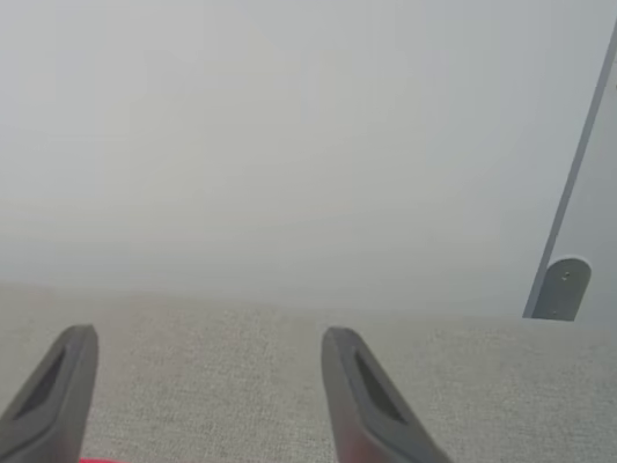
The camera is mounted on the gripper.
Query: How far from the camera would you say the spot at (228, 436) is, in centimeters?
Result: 29 centimeters
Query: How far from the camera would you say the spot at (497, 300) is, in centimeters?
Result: 62 centimeters
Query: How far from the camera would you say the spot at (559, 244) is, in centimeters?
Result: 58 centimeters
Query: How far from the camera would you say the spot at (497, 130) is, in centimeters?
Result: 52 centimeters
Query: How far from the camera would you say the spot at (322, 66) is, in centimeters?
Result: 49 centimeters
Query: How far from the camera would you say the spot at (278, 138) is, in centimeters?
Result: 53 centimeters
